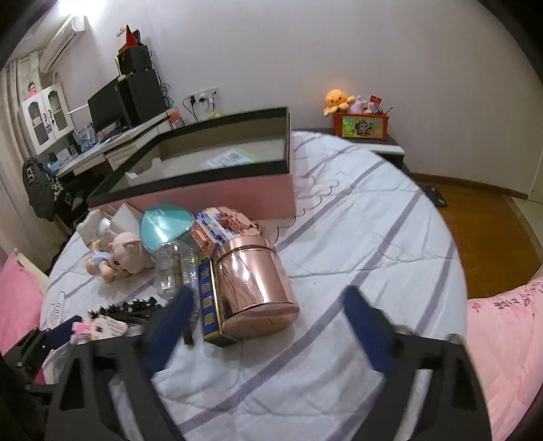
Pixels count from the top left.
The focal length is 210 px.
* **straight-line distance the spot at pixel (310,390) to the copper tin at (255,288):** 0.069 meters
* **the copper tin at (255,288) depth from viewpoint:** 0.107 meters
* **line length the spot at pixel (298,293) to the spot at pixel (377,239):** 0.083 meters
